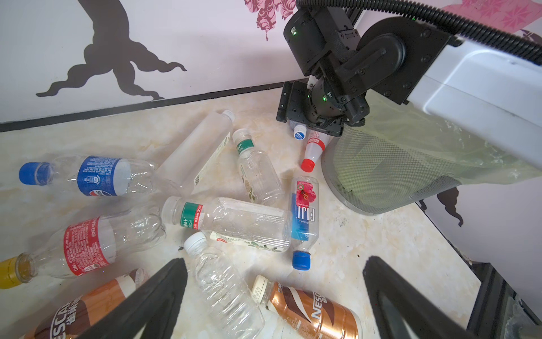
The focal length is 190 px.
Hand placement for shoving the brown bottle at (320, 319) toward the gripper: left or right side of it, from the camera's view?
right
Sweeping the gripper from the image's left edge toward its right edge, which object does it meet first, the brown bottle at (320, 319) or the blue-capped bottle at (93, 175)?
the blue-capped bottle
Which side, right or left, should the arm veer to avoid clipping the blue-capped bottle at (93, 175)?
right
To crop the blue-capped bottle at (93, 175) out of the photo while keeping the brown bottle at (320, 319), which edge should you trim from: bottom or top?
top
